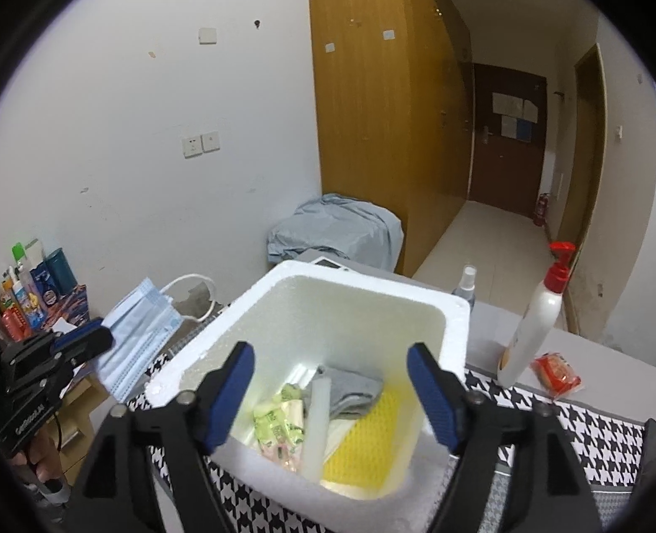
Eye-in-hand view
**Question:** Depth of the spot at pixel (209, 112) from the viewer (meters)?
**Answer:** Close to 0.868 m.

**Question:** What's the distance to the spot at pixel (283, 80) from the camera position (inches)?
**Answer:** It's roughly 42.9 in from the lens.

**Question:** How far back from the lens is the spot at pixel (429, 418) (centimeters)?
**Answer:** I'd estimate 7.5 cm.

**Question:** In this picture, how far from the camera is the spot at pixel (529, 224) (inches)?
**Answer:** About 100.4 in.

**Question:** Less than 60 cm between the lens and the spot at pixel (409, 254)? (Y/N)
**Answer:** N

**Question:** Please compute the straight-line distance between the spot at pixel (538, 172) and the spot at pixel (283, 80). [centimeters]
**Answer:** I'd say 332.0 cm.

